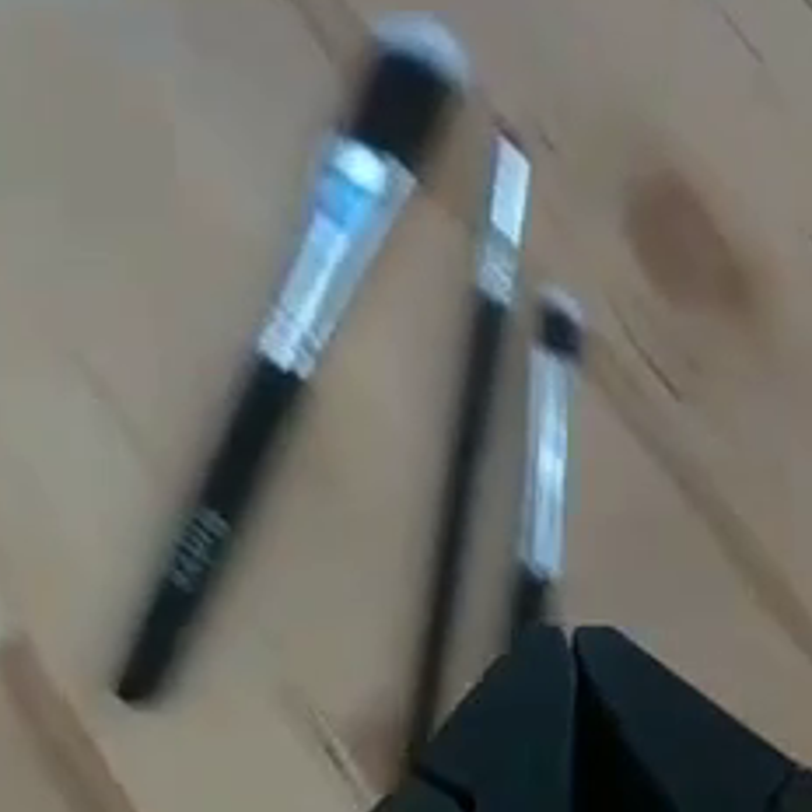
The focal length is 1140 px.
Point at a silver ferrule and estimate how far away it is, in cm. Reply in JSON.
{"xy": [365, 187], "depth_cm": 22.7}
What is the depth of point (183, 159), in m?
0.24
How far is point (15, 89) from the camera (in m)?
0.24
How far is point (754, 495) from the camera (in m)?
0.22
